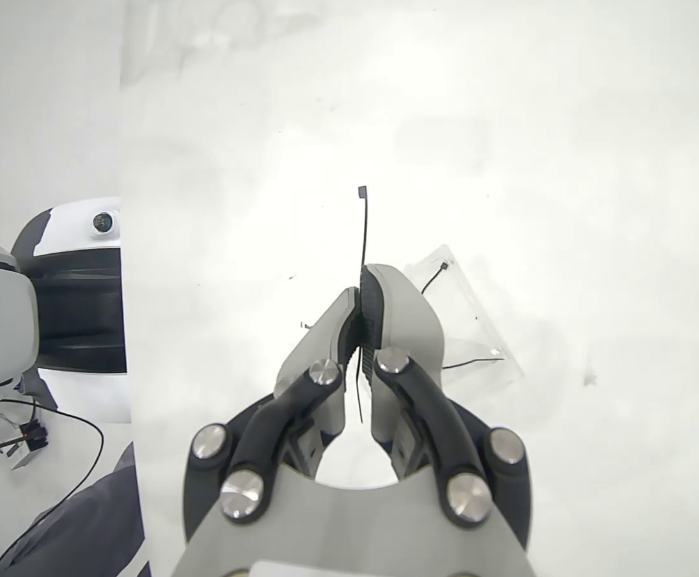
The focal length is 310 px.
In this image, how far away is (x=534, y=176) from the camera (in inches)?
7.94

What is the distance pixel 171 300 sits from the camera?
286 mm

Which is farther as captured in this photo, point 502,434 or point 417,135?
point 417,135

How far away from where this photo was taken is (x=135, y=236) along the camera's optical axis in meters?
0.299

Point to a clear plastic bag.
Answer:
(477, 334)

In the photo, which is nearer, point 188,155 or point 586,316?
point 586,316

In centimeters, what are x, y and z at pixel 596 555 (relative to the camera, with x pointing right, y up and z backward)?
(16.7, -18.1, -19.1)

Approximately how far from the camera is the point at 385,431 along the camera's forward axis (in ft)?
0.299

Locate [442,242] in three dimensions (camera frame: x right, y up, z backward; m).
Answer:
(0.068, 0.032, -0.219)

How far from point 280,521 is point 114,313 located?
0.970m

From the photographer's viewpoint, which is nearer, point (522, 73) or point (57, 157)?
point (522, 73)

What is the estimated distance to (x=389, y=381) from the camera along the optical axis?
8.7cm

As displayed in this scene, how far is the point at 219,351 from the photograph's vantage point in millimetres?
272

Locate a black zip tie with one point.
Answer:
[362,192]

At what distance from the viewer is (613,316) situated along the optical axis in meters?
0.189

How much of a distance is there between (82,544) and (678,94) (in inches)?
40.68

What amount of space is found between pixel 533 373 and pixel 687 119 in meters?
0.185

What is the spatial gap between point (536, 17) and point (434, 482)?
288mm

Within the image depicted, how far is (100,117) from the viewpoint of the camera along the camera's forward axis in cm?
120.9
